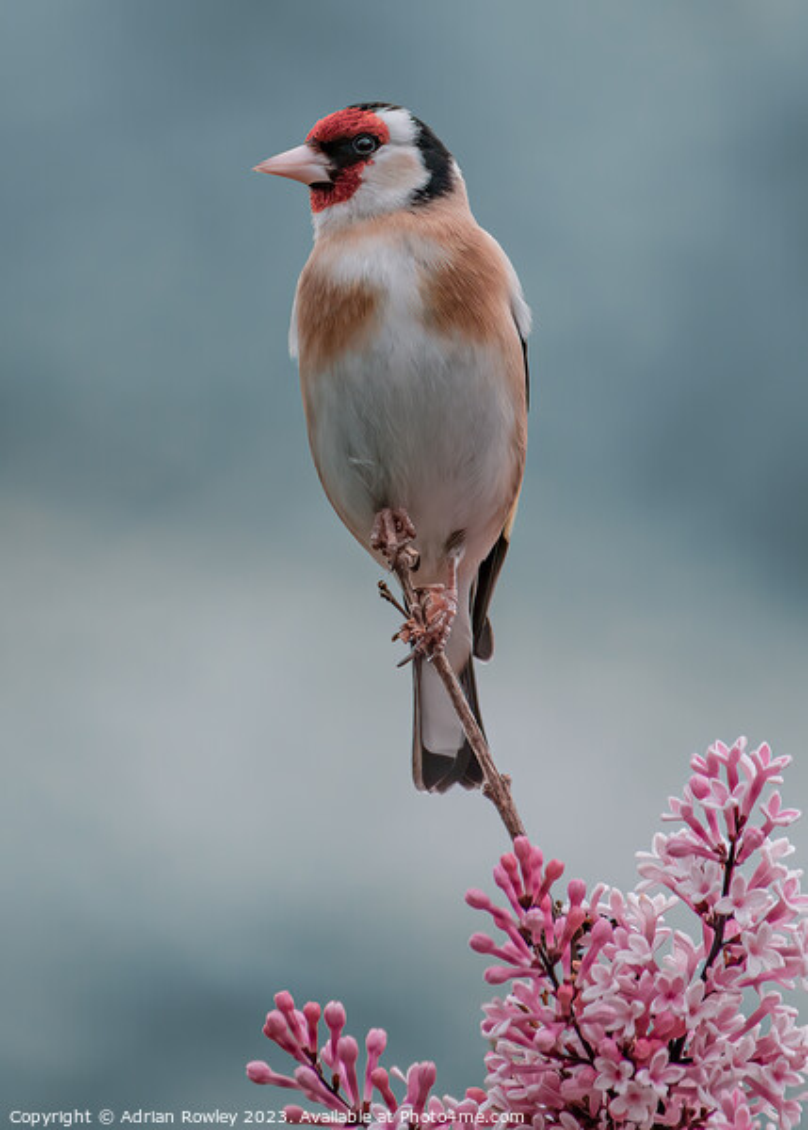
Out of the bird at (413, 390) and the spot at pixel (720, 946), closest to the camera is the spot at pixel (720, 946).
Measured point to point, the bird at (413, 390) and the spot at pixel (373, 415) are 0.009 m apart.
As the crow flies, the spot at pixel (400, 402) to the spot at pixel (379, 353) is 0.010 m.
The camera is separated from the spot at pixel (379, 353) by 0.331 m.
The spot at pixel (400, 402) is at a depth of 0.333 m.
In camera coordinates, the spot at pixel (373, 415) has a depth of 0.335 m.
